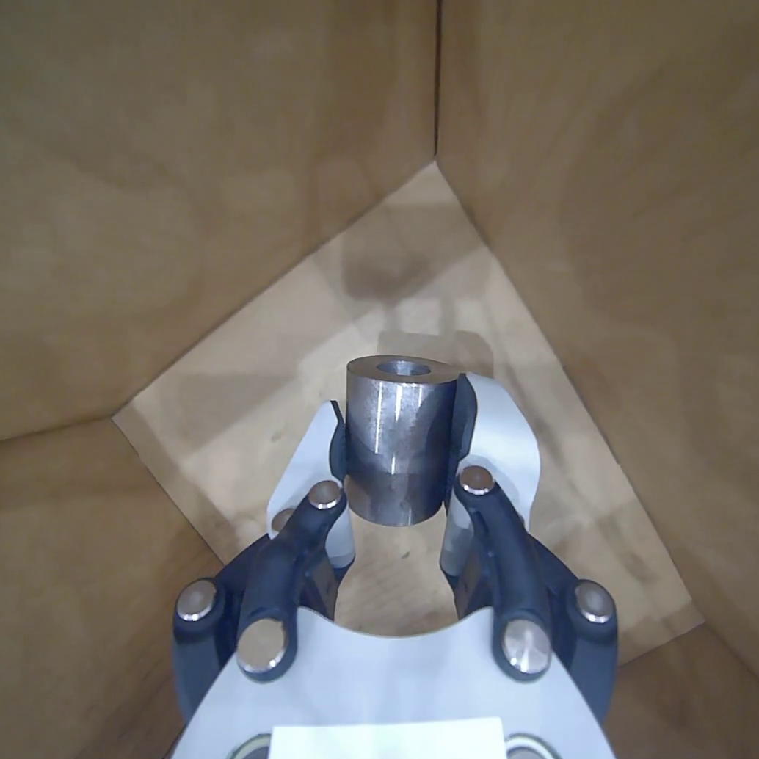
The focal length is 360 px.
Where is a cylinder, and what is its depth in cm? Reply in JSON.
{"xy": [401, 402], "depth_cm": 10.6}
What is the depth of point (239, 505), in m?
0.195
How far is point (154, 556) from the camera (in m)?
0.170
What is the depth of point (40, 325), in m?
0.100
